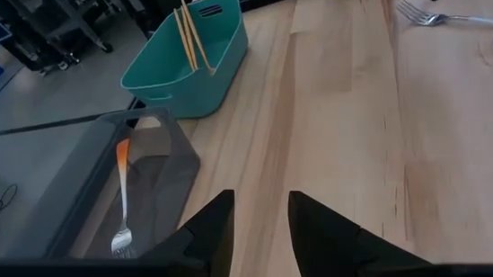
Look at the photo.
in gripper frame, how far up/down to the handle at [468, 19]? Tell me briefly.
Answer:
Shift 90 mm up.
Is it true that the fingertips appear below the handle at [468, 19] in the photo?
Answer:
Yes.
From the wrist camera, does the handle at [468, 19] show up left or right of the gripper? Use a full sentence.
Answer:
To grasp the handle at [468, 19], the jaws have to slide right.
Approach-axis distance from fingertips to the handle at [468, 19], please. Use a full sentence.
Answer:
Ignoring sideways offset, the handle at [468, 19] is ahead of the fingertips along the approach axis by 264 mm.
